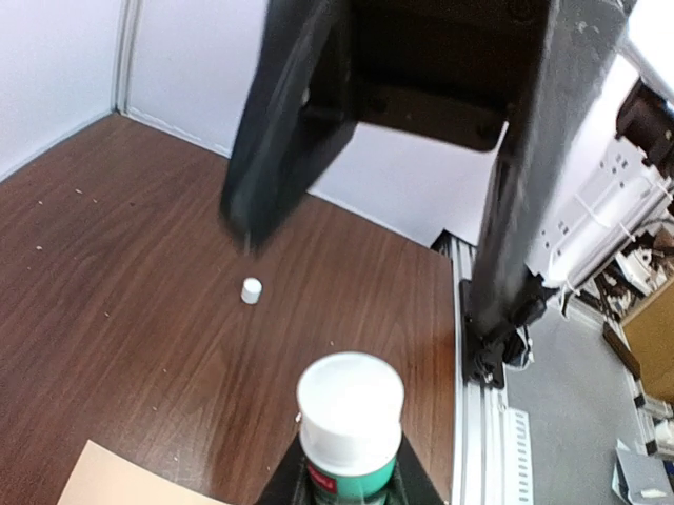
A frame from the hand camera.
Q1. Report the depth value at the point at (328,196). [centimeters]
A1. 64.9 cm.

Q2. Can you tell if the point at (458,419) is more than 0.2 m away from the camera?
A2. Yes.

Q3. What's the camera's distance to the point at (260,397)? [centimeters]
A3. 32.2 cm.

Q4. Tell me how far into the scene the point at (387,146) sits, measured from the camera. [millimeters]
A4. 572 mm.

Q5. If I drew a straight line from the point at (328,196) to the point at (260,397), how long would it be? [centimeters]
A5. 41.7 cm.

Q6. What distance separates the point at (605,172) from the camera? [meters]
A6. 0.311 m.

